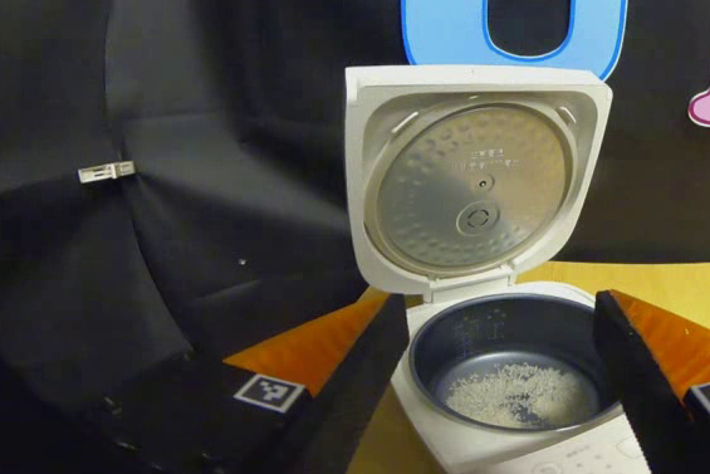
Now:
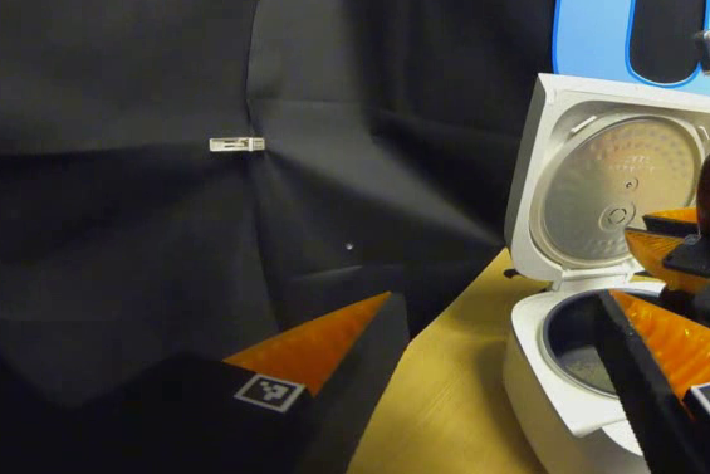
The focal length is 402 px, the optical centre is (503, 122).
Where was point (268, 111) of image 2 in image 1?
[132, 132]
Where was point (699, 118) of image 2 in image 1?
[558, 98]
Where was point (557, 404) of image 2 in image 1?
[425, 434]
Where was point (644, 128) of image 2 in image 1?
[488, 118]
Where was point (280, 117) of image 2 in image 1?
[146, 137]
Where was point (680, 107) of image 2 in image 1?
[530, 88]
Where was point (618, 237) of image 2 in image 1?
[486, 240]
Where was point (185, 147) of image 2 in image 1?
[58, 182]
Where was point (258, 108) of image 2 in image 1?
[122, 131]
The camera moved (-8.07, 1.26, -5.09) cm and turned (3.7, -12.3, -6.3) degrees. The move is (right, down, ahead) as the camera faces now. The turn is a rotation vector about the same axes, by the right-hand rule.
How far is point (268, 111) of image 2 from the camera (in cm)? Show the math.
Match in image 1: (132, 132)
Lens distortion: too large to triangulate
Depth ~ 63.0 cm
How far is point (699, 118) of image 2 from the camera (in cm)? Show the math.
Match in image 1: (558, 98)
Lens distortion: too large to triangulate
Depth ~ 38.4 cm
